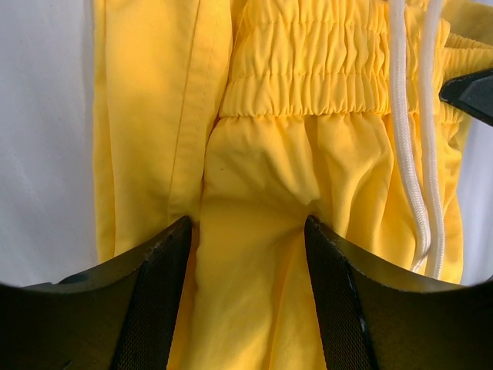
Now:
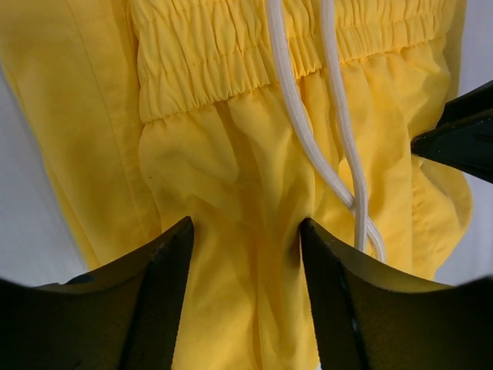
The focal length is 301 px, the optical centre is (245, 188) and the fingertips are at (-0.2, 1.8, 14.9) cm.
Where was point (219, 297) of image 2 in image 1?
[245, 310]
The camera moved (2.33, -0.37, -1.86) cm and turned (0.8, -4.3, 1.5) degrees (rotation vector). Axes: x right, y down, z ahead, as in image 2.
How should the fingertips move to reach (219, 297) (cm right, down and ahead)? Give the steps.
In image 1: (245, 310)
Lens distortion: small
With the camera's turn undone = (245, 310) rotated by (-0.8, 4.3, -1.5) degrees = (271, 315)
Parallax in x = 271 - 219 = 52 px
Pixels from centre = 271 - 245 = 26 px
Depth = (focal length * move right - pixels from centre * move ahead) / parallax = (301 * 2.33 - 26 * (-1.86)) / 52 = (701.33 - (-48.36)) / 52 = 749.69 / 52 = 14.4 cm
Right of the camera = (x - centre x) * depth / focal length = (219 - 245) * 14.4 / 301 = -1.2 cm
Down from the camera = (y - centre y) * depth / focal length = (297 - 188) * 14.4 / 301 = 5.2 cm
Offset = (right, down, depth) - fingertips = (-1.2, 5.2, 14.4) - (-0.2, 1.8, 14.9) = (-1.0, 3.4, -0.5) cm
Between the fingers? maybe
